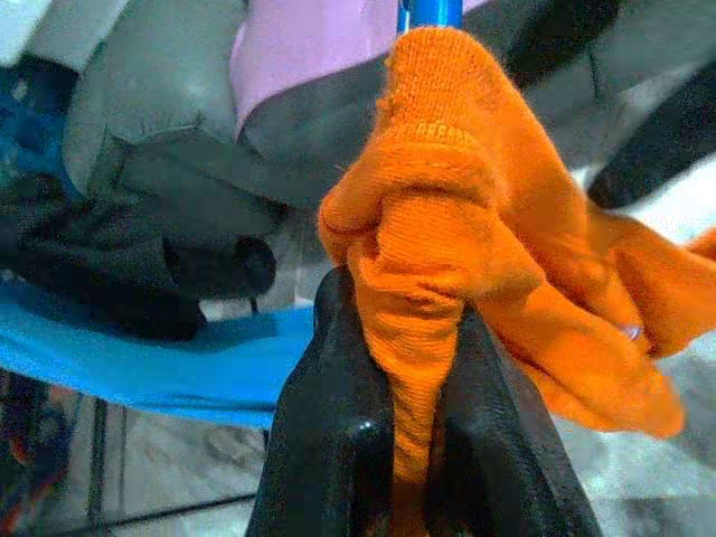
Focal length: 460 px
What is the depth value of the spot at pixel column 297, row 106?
It's roughly 68.4 cm from the lens.
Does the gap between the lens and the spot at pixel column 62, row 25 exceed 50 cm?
Yes.
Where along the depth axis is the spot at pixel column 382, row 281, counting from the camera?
About 6.2 cm from the camera.
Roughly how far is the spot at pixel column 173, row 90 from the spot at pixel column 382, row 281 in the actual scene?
It's about 77.7 cm.
